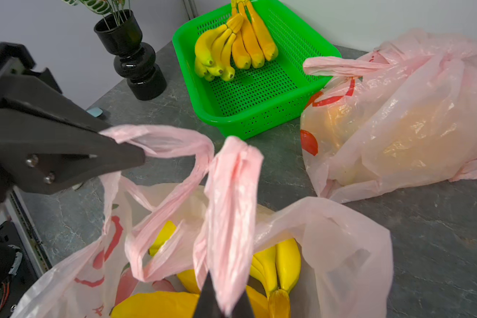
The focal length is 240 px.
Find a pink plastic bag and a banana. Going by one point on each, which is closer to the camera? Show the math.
Pink plastic bag: at (415, 109), depth ≈ 26.7 cm
Banana: at (202, 47), depth ≈ 52.9 cm
Comparison: 26.7 < 52.9
Closer to the camera: pink plastic bag
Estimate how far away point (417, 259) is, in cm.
30.2
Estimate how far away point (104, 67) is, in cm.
69.4
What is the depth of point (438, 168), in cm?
28.2
